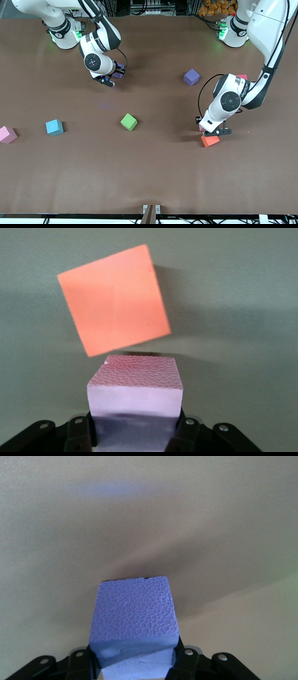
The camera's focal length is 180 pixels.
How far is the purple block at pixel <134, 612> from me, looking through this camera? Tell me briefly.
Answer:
5.1 in.
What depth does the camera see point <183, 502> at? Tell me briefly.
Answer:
It's 5.0 in away.
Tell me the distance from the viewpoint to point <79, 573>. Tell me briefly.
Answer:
Estimated at 5.9 in.
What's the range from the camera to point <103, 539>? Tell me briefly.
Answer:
It's about 5.4 in away.
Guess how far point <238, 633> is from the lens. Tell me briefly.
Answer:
8.7 in or so.
